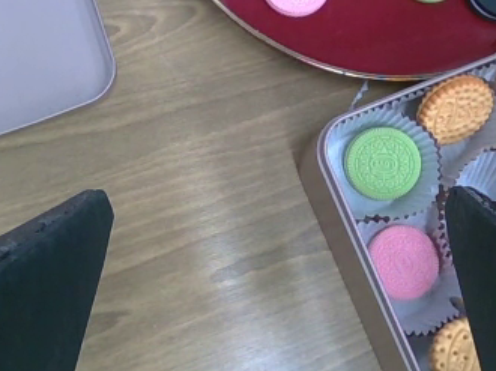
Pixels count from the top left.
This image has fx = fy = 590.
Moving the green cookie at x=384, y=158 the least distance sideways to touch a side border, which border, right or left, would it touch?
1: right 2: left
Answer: 1
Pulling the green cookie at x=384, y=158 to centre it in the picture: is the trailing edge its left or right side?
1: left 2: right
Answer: 2
